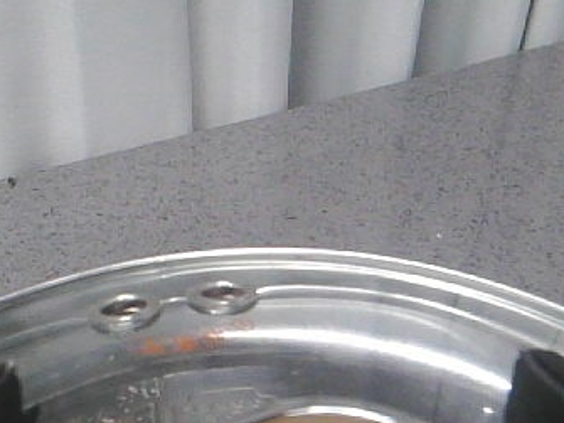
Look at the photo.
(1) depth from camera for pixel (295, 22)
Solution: about 0.576 meters
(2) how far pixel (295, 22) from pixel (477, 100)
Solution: about 0.142 meters
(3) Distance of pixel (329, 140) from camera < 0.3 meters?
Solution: no
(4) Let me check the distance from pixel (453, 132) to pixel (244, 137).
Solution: about 0.142 meters
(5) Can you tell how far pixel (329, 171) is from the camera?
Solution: about 0.514 meters
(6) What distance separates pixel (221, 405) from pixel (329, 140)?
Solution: about 0.361 meters
